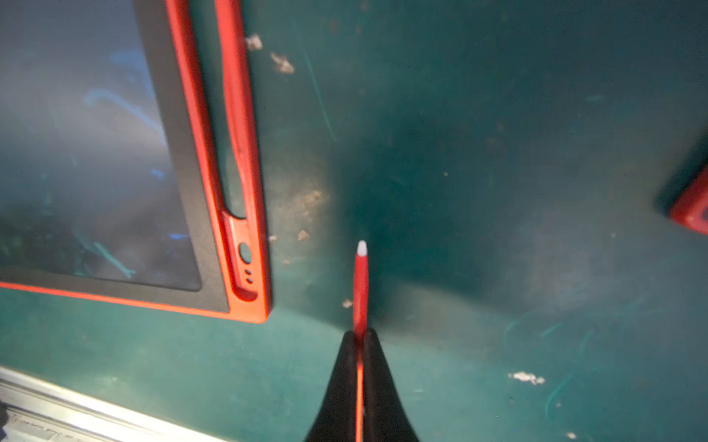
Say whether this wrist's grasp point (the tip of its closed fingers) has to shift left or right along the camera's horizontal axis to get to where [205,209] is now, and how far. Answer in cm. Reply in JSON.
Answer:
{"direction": "left", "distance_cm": 5.0}

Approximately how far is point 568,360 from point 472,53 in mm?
111

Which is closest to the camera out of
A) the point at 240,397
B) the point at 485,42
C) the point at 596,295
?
the point at 485,42

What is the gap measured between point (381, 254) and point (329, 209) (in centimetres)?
2.3

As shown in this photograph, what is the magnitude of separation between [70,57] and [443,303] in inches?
5.33

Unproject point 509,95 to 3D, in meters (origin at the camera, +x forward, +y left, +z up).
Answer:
(0.064, -0.040, 0.027)

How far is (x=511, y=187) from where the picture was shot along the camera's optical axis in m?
0.07

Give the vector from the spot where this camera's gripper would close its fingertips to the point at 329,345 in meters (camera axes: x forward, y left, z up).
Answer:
(0.012, 0.011, -0.005)

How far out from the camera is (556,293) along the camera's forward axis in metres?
0.09

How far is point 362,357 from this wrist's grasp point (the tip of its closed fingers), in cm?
0.6

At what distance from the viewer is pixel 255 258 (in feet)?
0.29

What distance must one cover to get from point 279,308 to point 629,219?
12.0cm

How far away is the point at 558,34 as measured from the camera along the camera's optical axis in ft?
0.19

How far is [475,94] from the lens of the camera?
0.211ft

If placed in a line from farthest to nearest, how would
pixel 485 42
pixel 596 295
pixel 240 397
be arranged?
1. pixel 240 397
2. pixel 596 295
3. pixel 485 42

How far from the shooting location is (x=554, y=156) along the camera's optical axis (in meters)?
0.07

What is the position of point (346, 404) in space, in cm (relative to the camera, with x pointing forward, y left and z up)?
(6.7, 0.2, -5.0)

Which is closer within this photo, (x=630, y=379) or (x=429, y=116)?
(x=429, y=116)

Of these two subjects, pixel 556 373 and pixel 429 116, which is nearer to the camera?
pixel 429 116

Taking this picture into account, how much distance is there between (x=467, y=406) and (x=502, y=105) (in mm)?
119

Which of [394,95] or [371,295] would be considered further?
[371,295]

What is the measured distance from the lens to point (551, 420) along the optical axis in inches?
4.31

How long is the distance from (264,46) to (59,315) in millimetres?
157

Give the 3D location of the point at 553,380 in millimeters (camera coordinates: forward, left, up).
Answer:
(100, -80, -66)

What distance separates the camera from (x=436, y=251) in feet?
0.27

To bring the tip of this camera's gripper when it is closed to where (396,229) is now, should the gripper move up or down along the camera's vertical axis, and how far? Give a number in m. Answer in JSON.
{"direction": "up", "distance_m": 0.044}

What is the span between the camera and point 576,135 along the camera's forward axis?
0.07 meters
